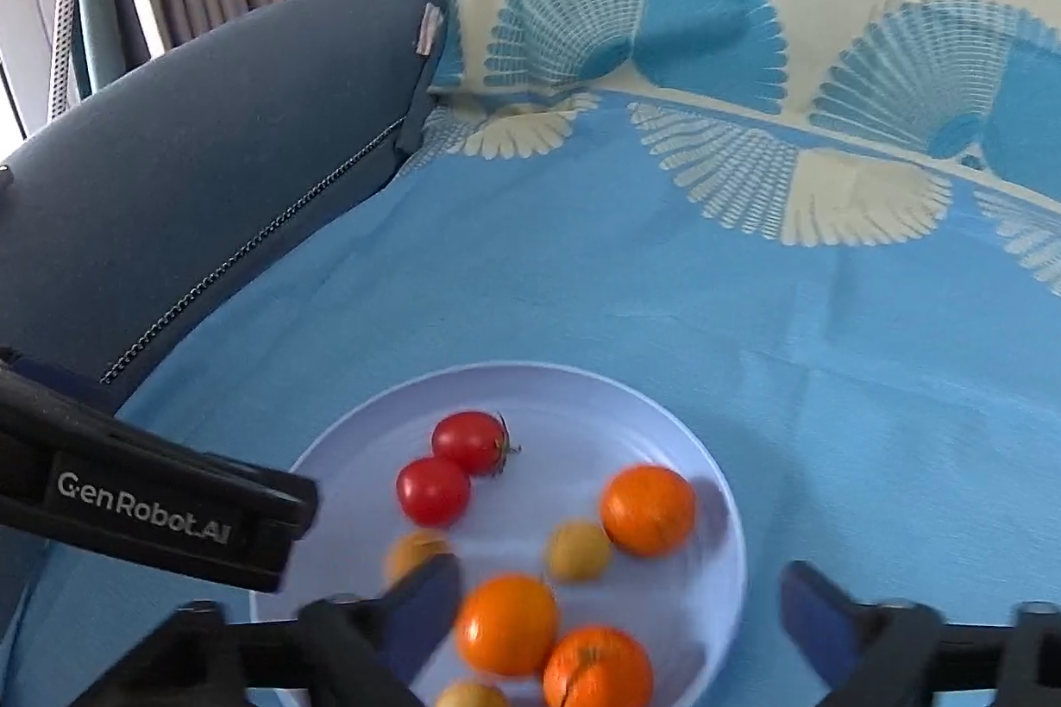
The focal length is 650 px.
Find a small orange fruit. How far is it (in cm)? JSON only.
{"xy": [645, 502], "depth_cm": 24.7}
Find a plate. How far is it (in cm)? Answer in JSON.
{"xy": [578, 428], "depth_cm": 29.6}
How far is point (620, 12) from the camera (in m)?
0.457
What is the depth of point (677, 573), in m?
0.248
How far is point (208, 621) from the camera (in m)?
0.080
